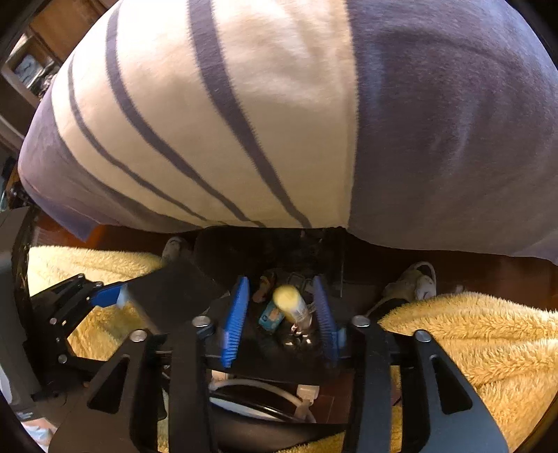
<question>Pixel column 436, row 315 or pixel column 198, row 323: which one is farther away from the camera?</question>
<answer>Pixel column 436, row 315</answer>
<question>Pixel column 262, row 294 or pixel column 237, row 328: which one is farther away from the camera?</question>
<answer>Pixel column 262, row 294</answer>
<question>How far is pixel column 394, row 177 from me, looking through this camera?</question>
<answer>Approximately 8.8 centimeters</answer>
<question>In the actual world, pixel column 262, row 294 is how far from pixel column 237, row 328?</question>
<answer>Approximately 36.7 centimeters</answer>
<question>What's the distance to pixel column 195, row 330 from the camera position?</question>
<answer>Approximately 7.0 centimeters</answer>
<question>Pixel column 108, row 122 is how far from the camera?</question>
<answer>Approximately 7.8 centimeters</answer>
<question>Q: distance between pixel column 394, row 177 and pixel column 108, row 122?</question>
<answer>Approximately 15.1 centimeters</answer>
